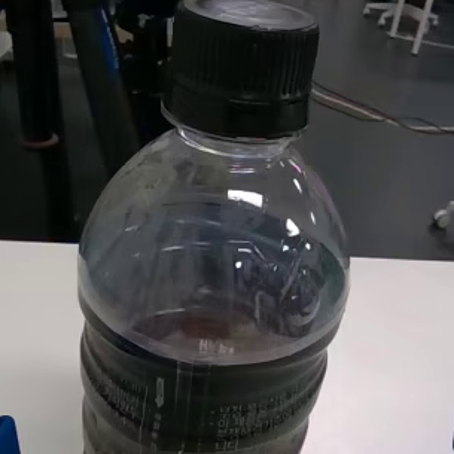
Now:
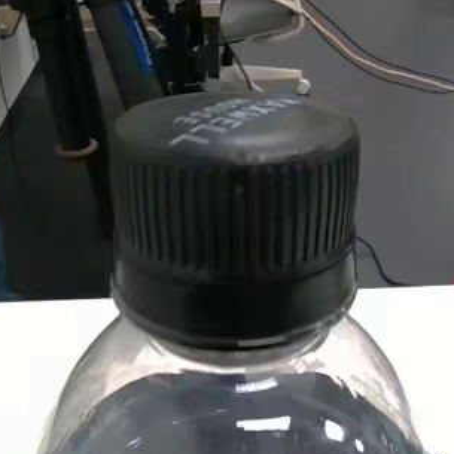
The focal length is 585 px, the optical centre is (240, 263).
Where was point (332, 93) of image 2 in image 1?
hidden
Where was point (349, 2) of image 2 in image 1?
hidden
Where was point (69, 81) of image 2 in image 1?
[38, 76]
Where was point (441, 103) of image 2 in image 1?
[376, 155]
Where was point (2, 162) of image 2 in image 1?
out of view
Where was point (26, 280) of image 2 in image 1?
out of view
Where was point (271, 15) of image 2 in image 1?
hidden
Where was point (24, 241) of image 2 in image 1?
out of view
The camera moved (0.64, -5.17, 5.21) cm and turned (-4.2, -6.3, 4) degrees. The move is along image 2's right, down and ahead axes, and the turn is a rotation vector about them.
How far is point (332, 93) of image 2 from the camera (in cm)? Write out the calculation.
In image 1: hidden, so can't triangulate
Depth: about 264.4 cm
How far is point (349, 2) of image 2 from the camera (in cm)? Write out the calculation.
In image 1: hidden, so can't triangulate
Depth: about 377.4 cm
